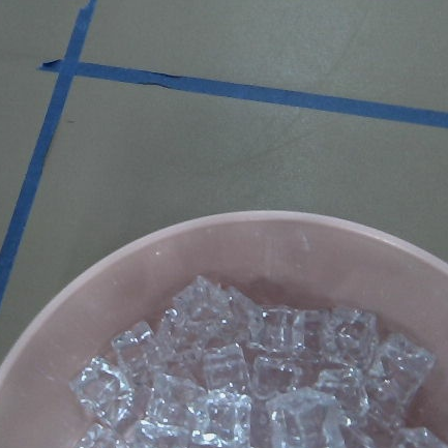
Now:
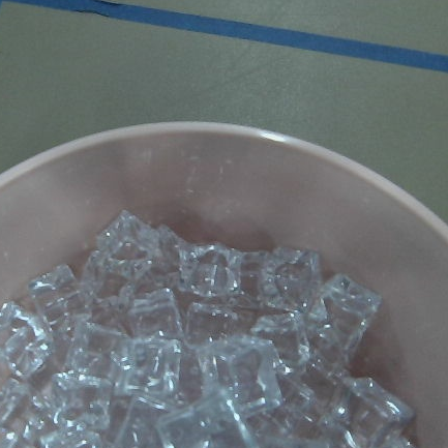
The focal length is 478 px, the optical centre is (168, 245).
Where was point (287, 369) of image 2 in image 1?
[348, 421]
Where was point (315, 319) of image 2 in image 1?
[374, 375]
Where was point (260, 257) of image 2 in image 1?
[320, 315]
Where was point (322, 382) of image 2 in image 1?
[380, 431]
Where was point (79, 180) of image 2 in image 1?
[165, 255]
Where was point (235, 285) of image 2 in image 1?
[299, 343]
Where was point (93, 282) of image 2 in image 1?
[169, 338]
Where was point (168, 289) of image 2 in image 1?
[237, 344]
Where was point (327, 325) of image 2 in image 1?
[385, 381]
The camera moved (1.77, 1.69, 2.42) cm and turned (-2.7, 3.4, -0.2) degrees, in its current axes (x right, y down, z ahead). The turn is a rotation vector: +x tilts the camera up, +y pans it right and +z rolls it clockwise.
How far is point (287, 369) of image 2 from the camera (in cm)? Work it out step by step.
In image 1: (348, 421)
Lens distortion: small
With the camera's turn undone = (348, 421) rotated by (2.7, -3.4, 0.2) degrees = (313, 393)
Disparity in x = 313 - 287 = 26 px
Pixels from centre = 313 - 168 = 145 px
Depth = (focal length × move right - pixels from centre × move ahead) / disparity = (478 × 1.77 - 145 × 2.42) / 26 = (846.06 - 350.9) / 26 = 495.16 / 26 = 19.0 cm
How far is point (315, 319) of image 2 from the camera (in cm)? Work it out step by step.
In image 1: (374, 375)
Lens distortion: small
With the camera's turn undone = (374, 375) rotated by (2.7, -3.4, 0.2) degrees = (339, 349)
Disparity in y = 349 - 319 = 30 px
Pixels from centre = 349 - 245 = 104 px
Depth = (focal length × move down - pixels from centre × move ahead) / disparity = (478 × 1.69 - 104 × 2.42) / 30 = (807.82 - 251.68) / 30 = 556.14 / 30 = 18.5 cm
